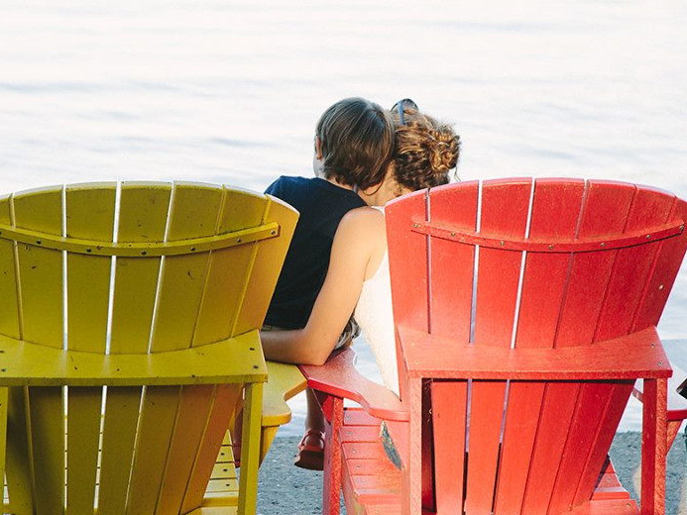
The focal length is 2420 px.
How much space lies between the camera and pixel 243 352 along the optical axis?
532 centimetres

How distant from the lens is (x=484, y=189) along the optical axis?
16.1ft

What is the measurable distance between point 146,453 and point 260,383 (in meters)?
0.37

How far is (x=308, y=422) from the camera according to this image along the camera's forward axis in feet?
24.6

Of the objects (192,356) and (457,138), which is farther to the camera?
(457,138)

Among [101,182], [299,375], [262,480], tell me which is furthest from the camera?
[262,480]

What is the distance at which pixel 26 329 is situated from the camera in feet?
16.7

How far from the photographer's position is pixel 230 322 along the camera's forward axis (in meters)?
5.35

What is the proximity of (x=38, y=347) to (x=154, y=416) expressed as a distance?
0.33 m

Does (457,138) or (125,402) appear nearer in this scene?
(125,402)

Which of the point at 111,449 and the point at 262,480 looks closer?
the point at 111,449

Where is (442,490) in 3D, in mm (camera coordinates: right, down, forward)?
(228, 538, 5572)

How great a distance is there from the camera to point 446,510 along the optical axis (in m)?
5.61

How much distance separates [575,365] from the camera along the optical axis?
16.9 feet

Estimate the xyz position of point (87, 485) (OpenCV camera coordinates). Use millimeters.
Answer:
(-580, 518, 5481)

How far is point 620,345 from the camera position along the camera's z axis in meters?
5.28

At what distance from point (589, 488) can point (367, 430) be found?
97 centimetres

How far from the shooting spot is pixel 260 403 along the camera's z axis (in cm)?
525

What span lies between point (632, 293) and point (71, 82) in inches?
644

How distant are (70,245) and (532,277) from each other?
0.98 meters

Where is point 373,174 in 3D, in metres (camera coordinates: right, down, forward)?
(0.08, -0.23, 6.77)

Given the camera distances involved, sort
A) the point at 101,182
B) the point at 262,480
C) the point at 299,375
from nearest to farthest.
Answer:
the point at 101,182 → the point at 299,375 → the point at 262,480

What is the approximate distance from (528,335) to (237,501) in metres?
1.07
